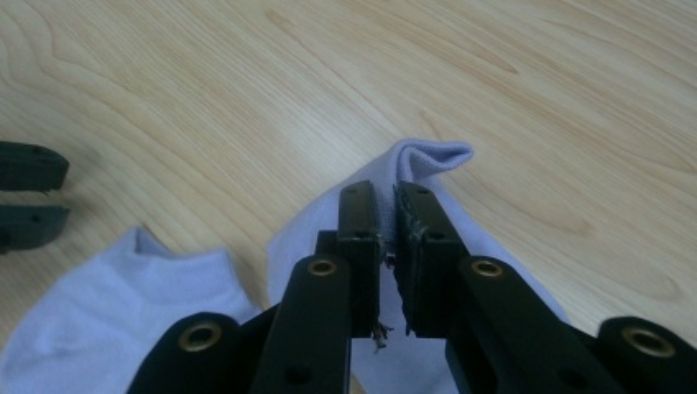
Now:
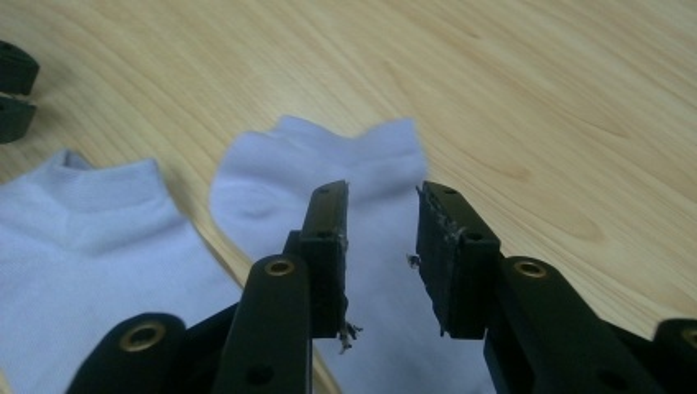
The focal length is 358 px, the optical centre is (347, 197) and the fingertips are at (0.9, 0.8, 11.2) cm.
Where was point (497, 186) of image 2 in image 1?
[557, 244]
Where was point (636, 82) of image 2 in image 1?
out of view
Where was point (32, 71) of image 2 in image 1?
[62, 169]
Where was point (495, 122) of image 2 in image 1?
[546, 169]
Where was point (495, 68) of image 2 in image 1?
[539, 105]
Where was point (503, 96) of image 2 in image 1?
[552, 137]
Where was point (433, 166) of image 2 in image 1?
[485, 227]
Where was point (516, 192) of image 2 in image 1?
[580, 250]
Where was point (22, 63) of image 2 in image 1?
[51, 164]
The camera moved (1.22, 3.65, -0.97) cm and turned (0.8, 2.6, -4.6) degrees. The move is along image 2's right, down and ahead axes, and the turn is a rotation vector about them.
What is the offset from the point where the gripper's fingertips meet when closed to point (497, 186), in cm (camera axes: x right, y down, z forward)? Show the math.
In image 1: (557, 244)
Lens distortion: small
Without the rotation = (557, 244) rotated by (-0.8, -2.6, 4.6) degrees = (532, 264)
Parallax in y = 264 - 186 = 78 px
Pixels from centre = 264 - 197 = 67 px
Depth = (focal length * move down - pixels from centre * move ahead) / parallax = (358 * 3.65 - 67 * (-0.97)) / 78 = (1306.7 - (-64.99)) / 78 = 1371.69 / 78 = 17.6 cm
Right of the camera = (x - centre x) * depth / focal length = (497 - 347) * 17.6 / 358 = 7.4 cm
Down from the camera = (y - centre y) * depth / focal length = (186 - 197) * 17.6 / 358 = -0.5 cm
Offset = (right, down, depth) - fingertips = (7.4, -0.5, 17.6) - (0.9, 0.8, 11.2) = (6.5, -1.3, 6.4) cm
Between the fingers? no
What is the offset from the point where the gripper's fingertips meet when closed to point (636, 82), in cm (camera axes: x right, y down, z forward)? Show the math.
In image 1: out of view, so can't triangulate
Depth by eye: about 20.9 cm
Right of the camera: about 17.1 cm
Down from the camera: about -6.8 cm
Offset = (right, down, depth) - fingertips = (17.1, -6.8, 20.9) - (0.9, 0.8, 11.2) = (16.2, -7.6, 9.7) cm
Between the fingers? no
